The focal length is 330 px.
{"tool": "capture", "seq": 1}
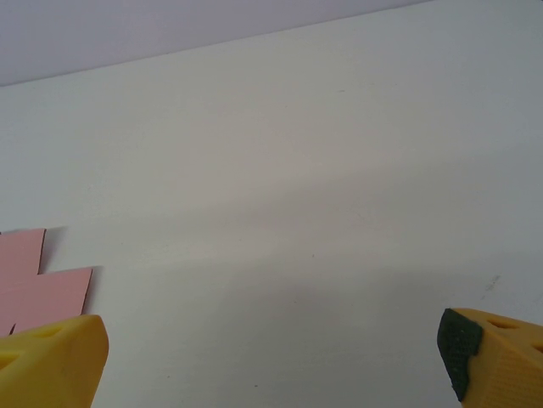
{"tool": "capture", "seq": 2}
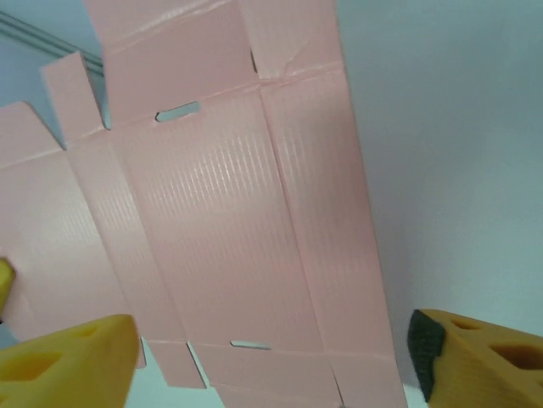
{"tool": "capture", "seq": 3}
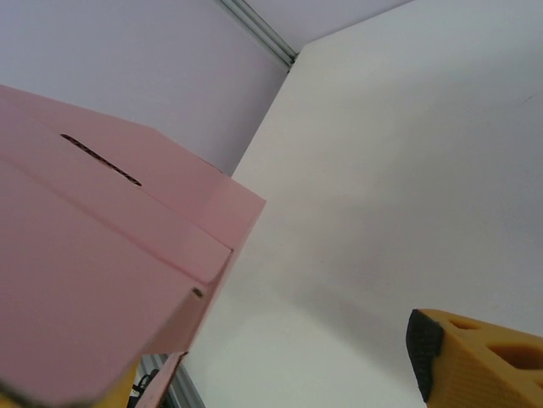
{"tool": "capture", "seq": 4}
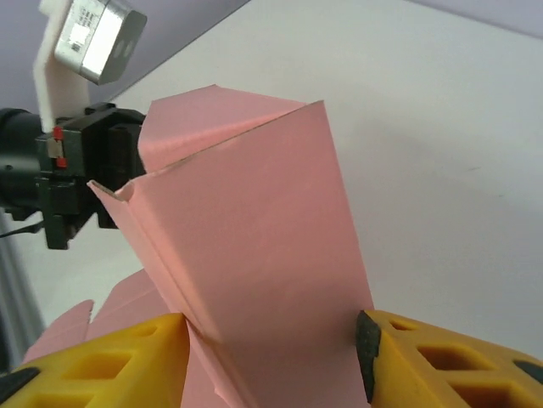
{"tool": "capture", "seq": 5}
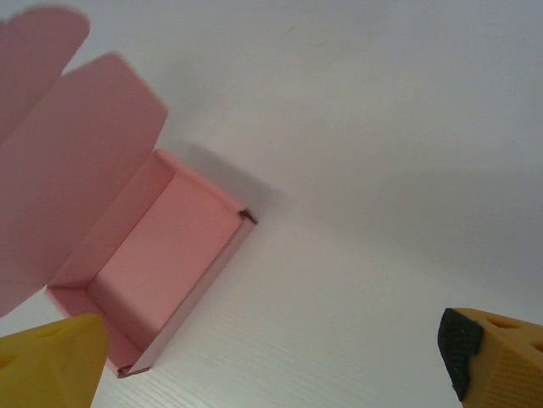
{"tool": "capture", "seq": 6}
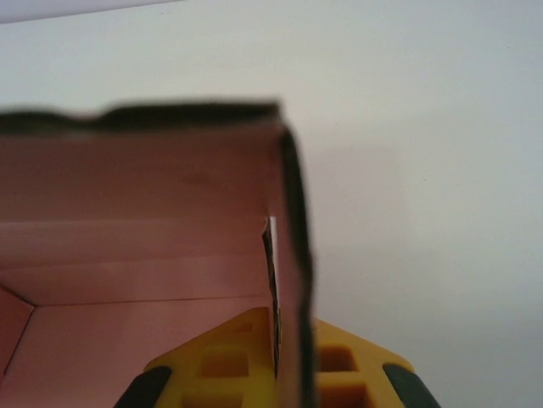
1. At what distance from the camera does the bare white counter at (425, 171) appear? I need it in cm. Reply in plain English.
21.5 centimetres from the camera.
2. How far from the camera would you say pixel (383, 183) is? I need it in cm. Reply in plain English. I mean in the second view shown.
I'd say 23.7 centimetres.
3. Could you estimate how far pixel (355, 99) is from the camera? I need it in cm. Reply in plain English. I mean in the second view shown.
Somewhere near 26.7 centimetres.
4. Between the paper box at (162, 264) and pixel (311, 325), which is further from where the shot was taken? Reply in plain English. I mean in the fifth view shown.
Probably the paper box at (162, 264).
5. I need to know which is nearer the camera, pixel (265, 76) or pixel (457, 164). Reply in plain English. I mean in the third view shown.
Should be pixel (457, 164).
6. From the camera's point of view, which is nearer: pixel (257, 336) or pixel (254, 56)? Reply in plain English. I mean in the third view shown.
Pixel (257, 336), I think.
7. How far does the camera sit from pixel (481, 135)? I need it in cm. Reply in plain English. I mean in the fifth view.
I'd estimate 26.6 centimetres.
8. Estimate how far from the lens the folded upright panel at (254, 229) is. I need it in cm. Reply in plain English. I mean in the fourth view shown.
7.6 centimetres.
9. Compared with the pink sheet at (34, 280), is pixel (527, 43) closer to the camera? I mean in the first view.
No.
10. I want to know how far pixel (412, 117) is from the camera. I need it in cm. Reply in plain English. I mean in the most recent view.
It's about 24.4 centimetres away.
